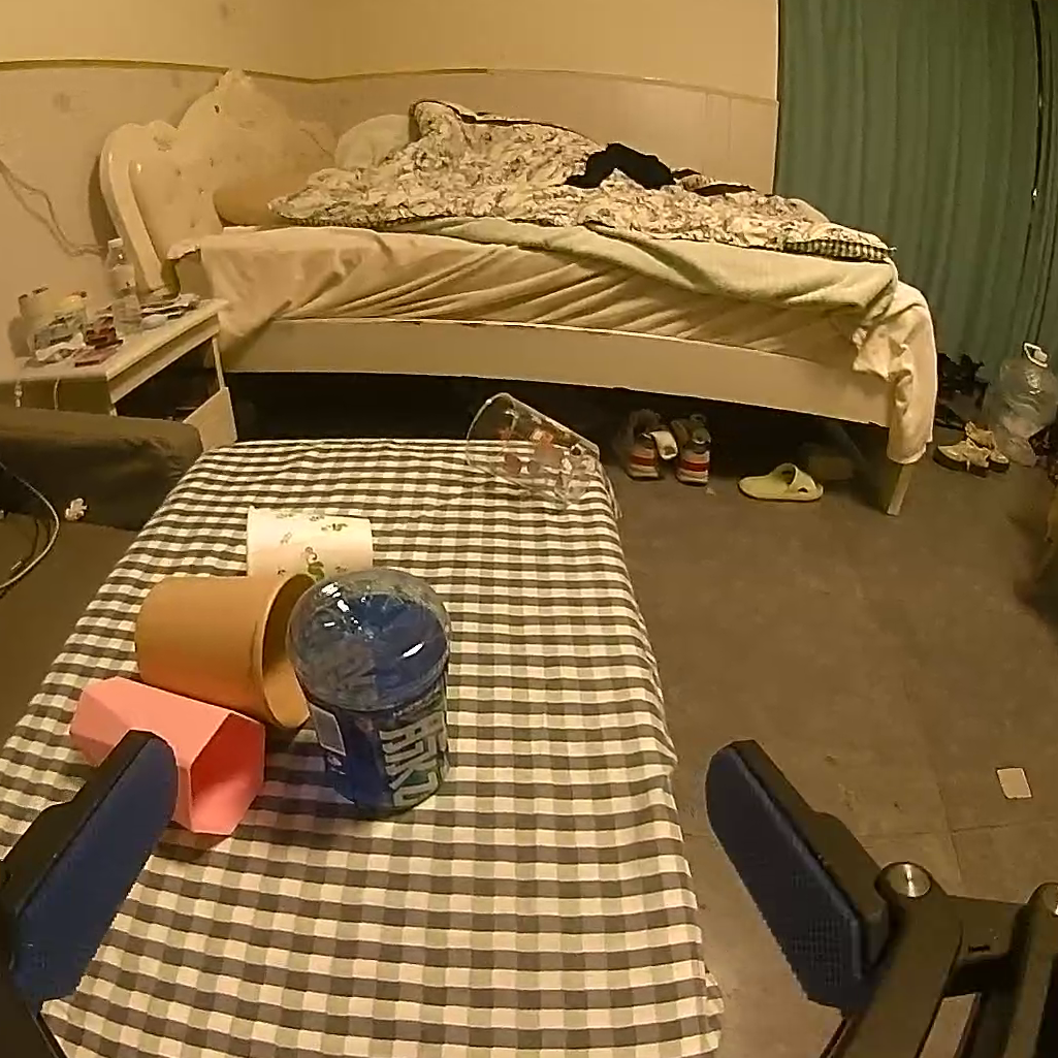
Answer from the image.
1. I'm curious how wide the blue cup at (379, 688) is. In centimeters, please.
Best guess: 6 centimeters.
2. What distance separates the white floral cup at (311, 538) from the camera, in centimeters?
Roughly 40 centimeters from the viewpoint.
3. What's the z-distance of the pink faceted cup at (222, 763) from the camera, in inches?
Looks like 12 inches.
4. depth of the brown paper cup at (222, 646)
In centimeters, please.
Close to 31 centimeters.
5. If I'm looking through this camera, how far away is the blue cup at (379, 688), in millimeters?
It's roughly 256 millimeters from the lens.
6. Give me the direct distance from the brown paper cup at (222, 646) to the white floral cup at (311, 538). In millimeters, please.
Roughly 113 millimeters in a straight line.
